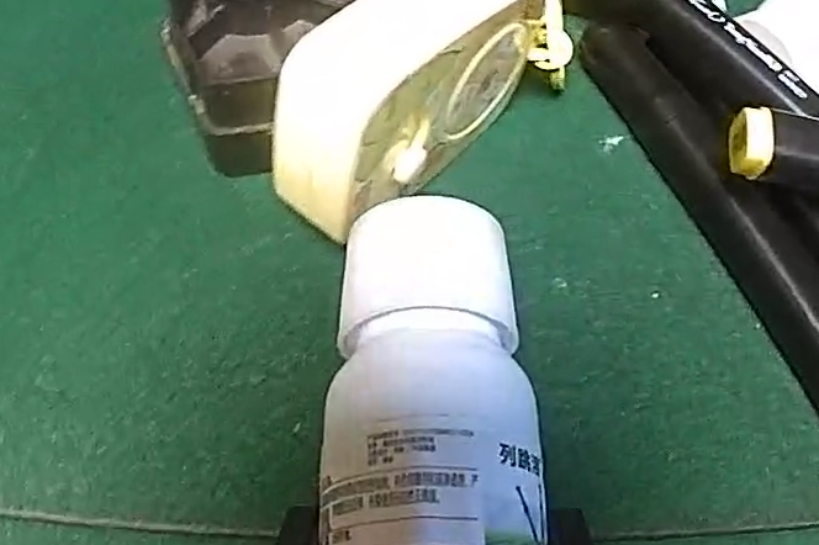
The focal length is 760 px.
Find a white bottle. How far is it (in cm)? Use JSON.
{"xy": [431, 470], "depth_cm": 10.1}
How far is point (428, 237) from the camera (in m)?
0.122
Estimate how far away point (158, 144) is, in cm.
16.2
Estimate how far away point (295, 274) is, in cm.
15.1
